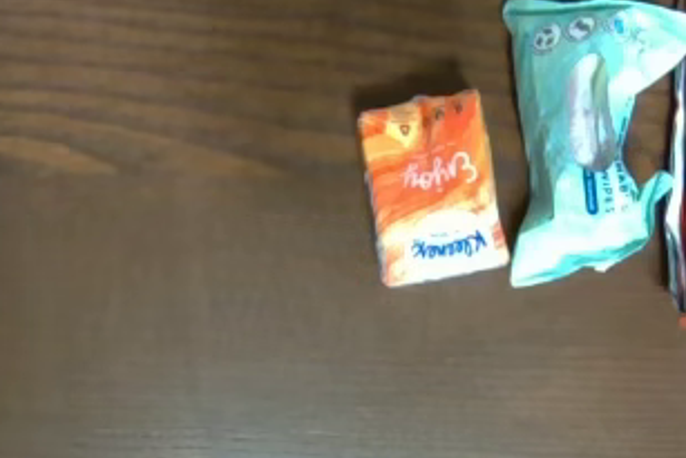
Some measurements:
Measuring horizontal pixel position from the image's left edge, is the small orange packet at [434, 188] farther from that edge than the teal wrapper? Answer in JSON.
=> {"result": "no"}
If x runs from the photo's left edge rightward, is the teal wrapper's x minus the small orange packet at [434, 188]'s x negative? Answer in JSON.
=> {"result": "no"}
